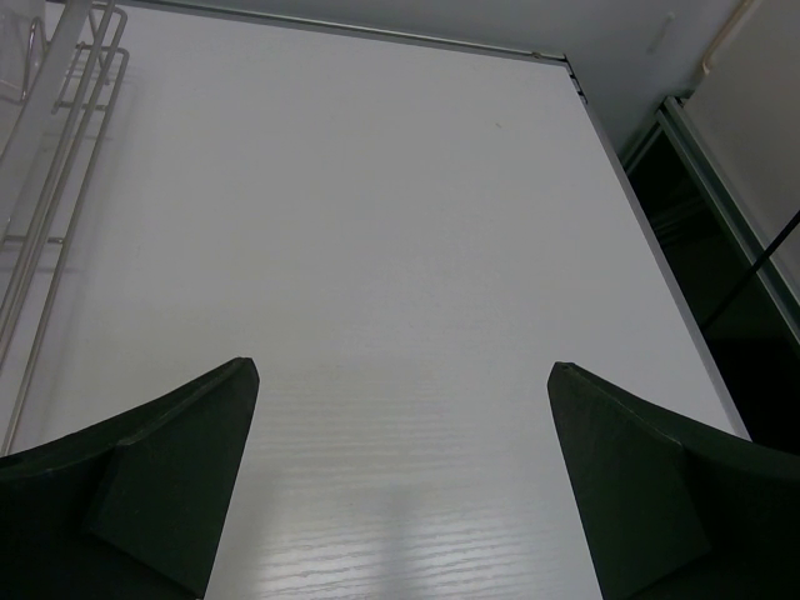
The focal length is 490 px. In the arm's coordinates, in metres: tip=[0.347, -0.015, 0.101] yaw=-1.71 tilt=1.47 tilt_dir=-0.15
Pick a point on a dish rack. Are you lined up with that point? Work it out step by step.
Dish rack: pixel (51, 103)
Where the gripper would land if it went straight down: (363, 483)
Error right in the image ≈ -0.224 m
Error up in the image ≈ 0.236 m
Image right, in the arm's axes = (cos(yaw), sin(yaw)) = (cos(-1.71), sin(-1.71)) = (-0.139, -0.990)
Image up, in the arm's axes = (-sin(yaw), cos(yaw)) = (0.990, -0.139)
Move = error right * image right + error up * image up = -0.224 * (-0.139, -0.990) + 0.236 * (0.990, -0.139) = (0.265, 0.189) m
Goal = tip + move = (0.347, -0.015) + (0.265, 0.189) = (0.612, 0.174) m
Length of the move = sqrt(0.265^2 + 0.189^2) = 0.325 m
Lined up (within 0.02 m)? 0.325 >= 0.02, so no
